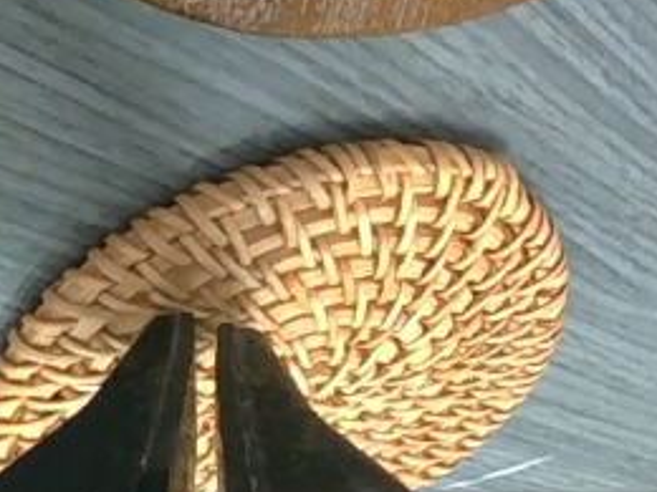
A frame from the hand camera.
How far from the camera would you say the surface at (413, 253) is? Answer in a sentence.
The surface at (413, 253) lies at roughly 15.9 centimetres from the camera.
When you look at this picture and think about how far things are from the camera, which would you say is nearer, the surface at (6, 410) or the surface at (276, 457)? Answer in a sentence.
Comparing the surface at (6, 410) with the surface at (276, 457), the nearer to the camera is the surface at (276, 457).
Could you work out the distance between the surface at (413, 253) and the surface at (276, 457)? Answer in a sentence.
The actual distance between the surface at (413, 253) and the surface at (276, 457) is close to 6.9 centimetres.
